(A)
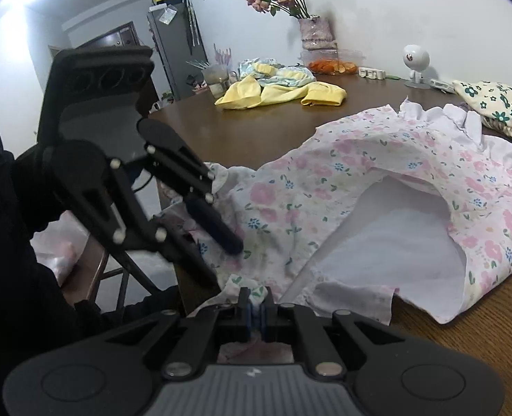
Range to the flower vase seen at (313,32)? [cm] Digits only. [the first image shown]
86.2
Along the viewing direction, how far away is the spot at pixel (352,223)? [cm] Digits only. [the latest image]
20.2
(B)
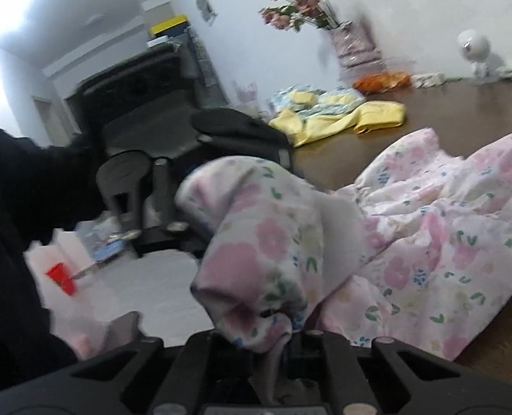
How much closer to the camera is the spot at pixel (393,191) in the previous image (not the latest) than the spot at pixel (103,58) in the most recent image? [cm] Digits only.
337.5
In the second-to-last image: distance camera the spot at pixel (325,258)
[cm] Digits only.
18.3
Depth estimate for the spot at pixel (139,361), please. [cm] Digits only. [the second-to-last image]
5.2
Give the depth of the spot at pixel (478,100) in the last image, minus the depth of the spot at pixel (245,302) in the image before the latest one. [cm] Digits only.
36.6
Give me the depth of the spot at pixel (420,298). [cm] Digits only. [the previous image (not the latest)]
13.2
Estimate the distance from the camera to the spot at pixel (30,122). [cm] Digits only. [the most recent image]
271.6
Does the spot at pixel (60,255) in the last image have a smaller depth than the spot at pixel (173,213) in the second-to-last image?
nope
